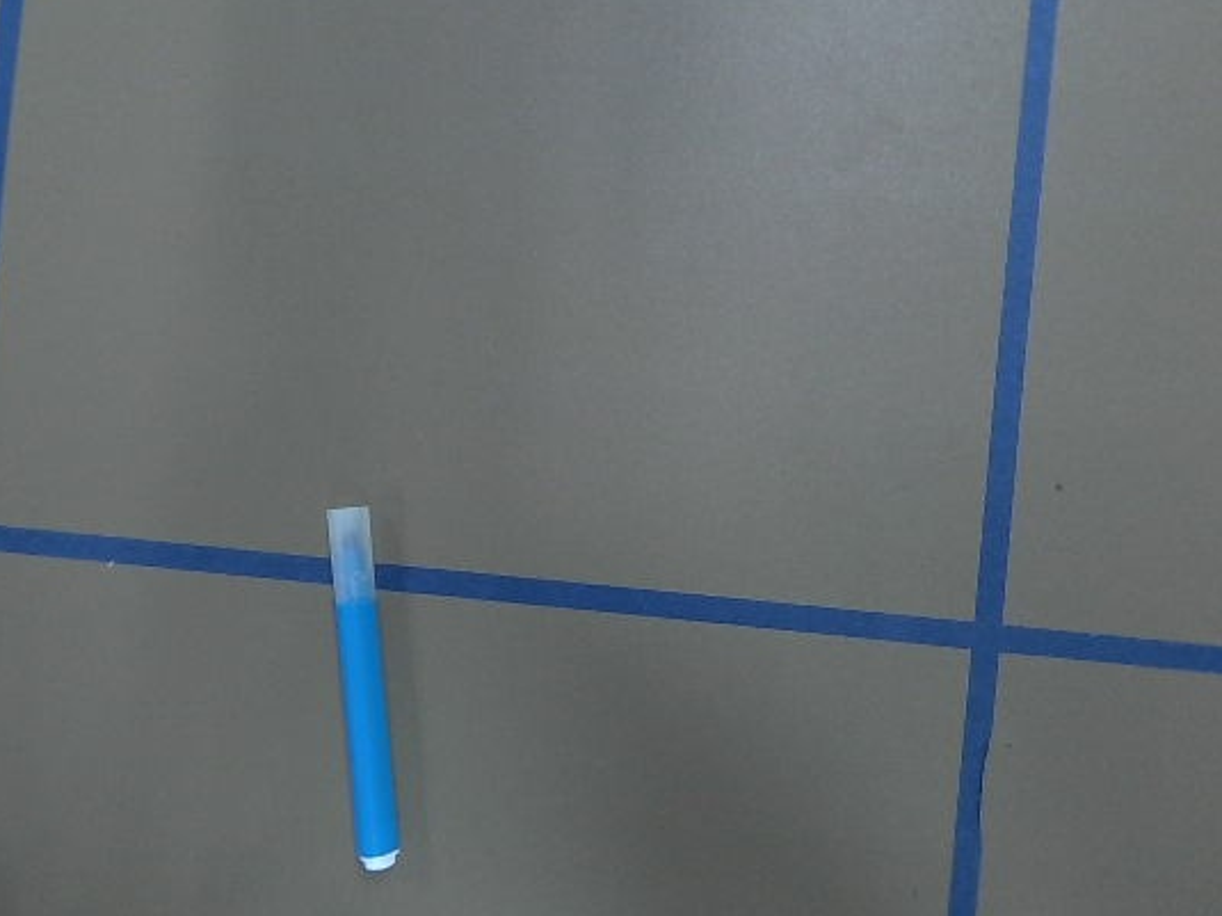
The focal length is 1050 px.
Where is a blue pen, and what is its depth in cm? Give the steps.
Pixel: (362, 661)
Opposite edges: (346, 507), (381, 869)
Span in the image = sqrt((381 - 346)^2 + (869 - 507)^2) = 364 px
Physical span: about 13.2 cm
Depth = focal length * physical span / span in the image = 1050 * 13.2 / 364 = 38.1 cm
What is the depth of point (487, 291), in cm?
40.2
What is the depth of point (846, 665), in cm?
38.9
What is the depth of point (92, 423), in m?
0.409
